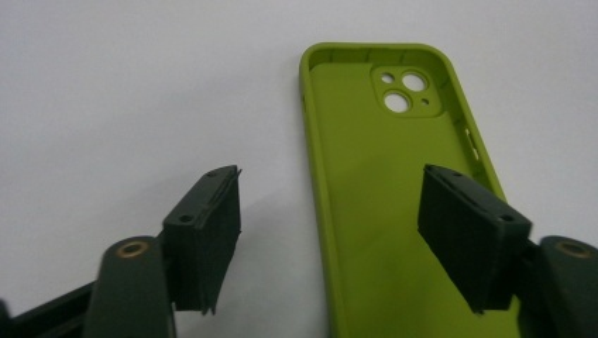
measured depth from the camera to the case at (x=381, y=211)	0.125 m
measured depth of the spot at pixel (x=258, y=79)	0.149 m
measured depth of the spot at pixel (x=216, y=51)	0.154 m
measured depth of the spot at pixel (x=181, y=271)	0.067 m
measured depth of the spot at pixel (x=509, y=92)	0.163 m
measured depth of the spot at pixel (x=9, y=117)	0.127 m
